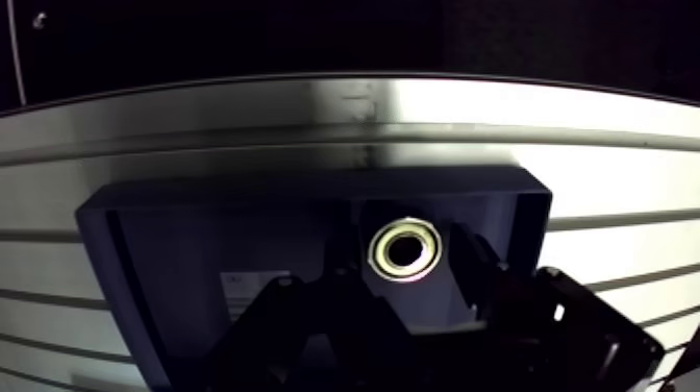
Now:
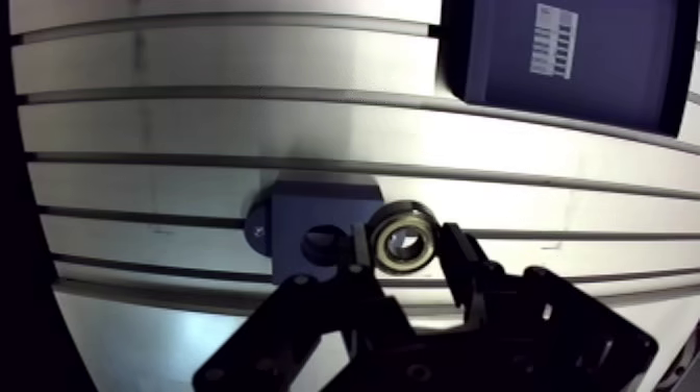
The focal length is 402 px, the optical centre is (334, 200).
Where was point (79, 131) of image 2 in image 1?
out of view
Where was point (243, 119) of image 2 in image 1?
[34, 358]
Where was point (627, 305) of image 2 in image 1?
out of view
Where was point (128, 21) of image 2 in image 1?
out of view
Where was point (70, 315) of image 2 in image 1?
out of view
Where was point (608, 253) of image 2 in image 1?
out of view
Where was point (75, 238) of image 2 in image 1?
out of view
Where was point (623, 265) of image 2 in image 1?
out of view
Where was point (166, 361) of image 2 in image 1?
out of view
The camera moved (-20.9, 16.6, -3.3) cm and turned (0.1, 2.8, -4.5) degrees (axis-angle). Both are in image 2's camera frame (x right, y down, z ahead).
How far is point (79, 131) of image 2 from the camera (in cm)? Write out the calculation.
Same point in image 1: out of view, so can't triangulate
Estimated depth ~ 25.9 cm
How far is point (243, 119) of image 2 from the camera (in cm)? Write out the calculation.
Same point in image 1: (34, 358)
Lens distortion: too large to triangulate
Estimated depth ~ 26.3 cm
